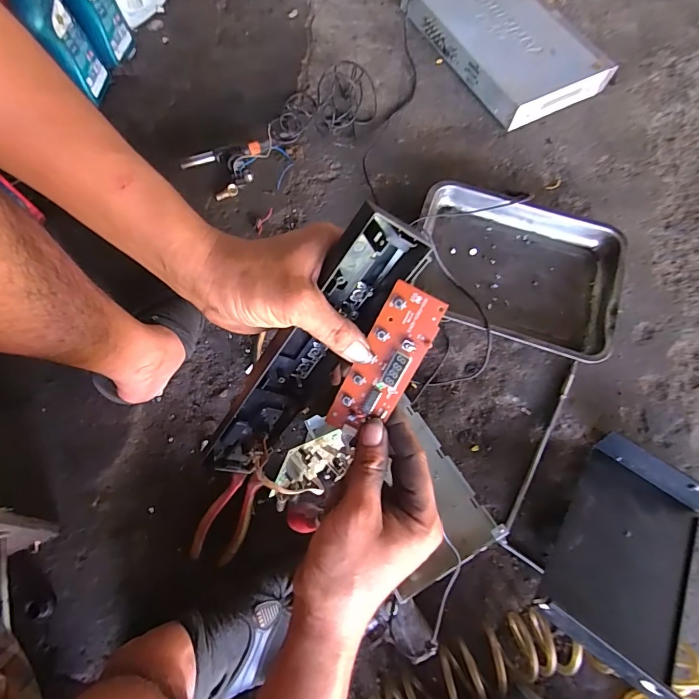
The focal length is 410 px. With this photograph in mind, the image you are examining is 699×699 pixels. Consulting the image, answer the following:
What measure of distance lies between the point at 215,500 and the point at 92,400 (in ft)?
0.860

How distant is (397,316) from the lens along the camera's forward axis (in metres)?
0.286

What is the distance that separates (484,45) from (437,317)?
851mm

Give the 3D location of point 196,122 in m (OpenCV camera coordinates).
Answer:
(-0.312, -0.462, 0.833)

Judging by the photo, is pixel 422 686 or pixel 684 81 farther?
pixel 684 81

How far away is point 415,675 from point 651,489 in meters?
0.419

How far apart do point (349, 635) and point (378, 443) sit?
0.389ft

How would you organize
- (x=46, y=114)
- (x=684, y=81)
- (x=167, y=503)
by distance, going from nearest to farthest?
1. (x=46, y=114)
2. (x=167, y=503)
3. (x=684, y=81)

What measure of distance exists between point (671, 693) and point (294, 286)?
0.556 m

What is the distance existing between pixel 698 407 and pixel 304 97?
0.902m

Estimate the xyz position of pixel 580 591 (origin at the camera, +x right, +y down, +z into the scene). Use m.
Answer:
(0.279, 0.292, 0.496)

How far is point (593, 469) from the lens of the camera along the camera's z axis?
0.608 m

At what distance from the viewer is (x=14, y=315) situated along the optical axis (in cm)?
30.2

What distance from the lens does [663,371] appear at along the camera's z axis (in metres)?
0.669

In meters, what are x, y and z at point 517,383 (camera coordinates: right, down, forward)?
(0.273, 0.055, 0.666)

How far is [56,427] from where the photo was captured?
64.7 cm

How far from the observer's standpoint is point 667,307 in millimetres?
708

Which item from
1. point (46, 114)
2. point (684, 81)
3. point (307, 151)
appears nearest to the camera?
point (46, 114)

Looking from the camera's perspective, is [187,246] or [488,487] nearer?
[187,246]

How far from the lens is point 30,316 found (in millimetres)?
314

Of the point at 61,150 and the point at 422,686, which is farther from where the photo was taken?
the point at 422,686

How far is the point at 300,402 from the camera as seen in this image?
0.351 meters

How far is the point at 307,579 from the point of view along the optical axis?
262mm
